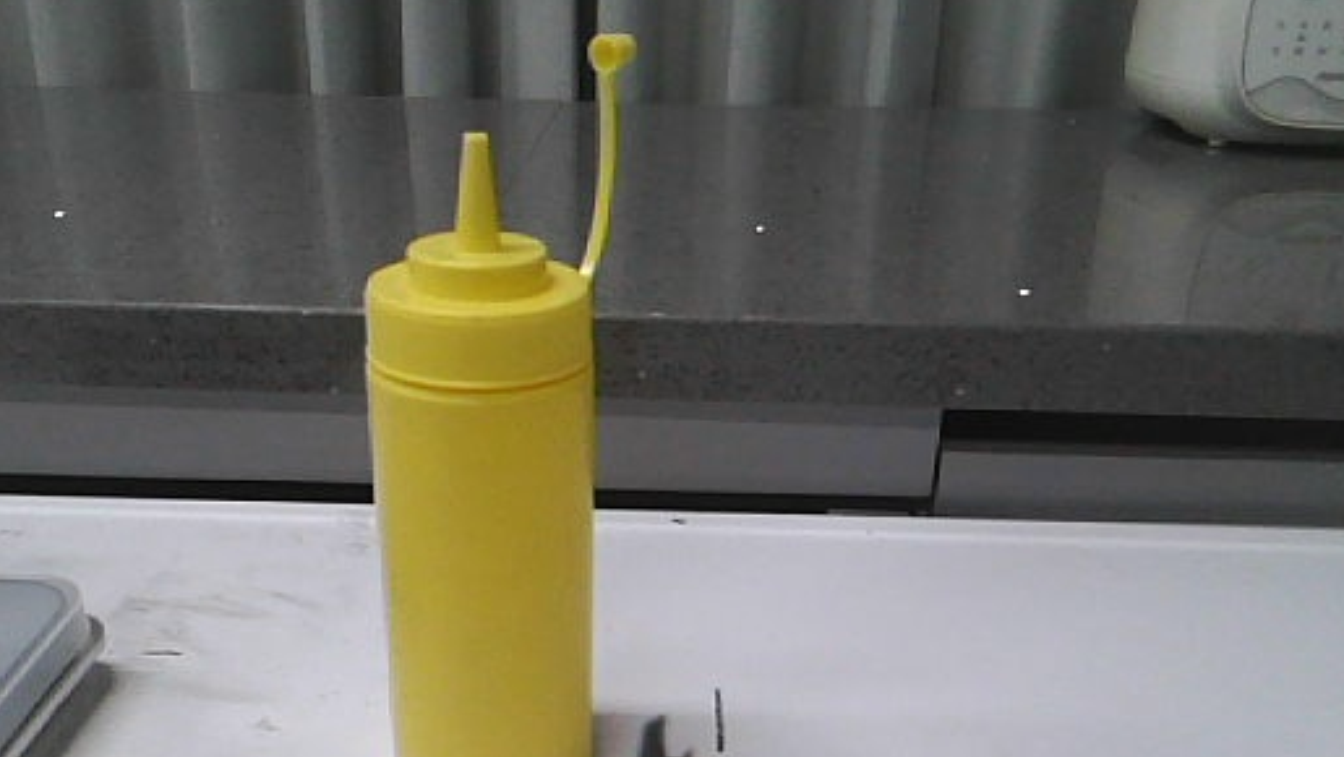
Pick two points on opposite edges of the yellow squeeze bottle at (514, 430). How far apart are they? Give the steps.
True span ≈ 6.2 cm
Edges: (369, 422), (596, 436)
Span in pixels = √((596 - 369)² + (436 - 422)²) = 227 px
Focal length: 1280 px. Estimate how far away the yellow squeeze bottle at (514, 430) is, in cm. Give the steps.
Distance = focal length × true span / span in pixels = 1280 × 6.2 / 227 = 35.0 cm
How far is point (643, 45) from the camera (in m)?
1.114
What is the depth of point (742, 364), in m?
0.565
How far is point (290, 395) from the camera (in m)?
0.582
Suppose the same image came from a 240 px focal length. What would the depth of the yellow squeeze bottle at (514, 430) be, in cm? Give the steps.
Distance = focal length × true span / span in pixels = 240 × 6.2 / 227 = 6.6 cm
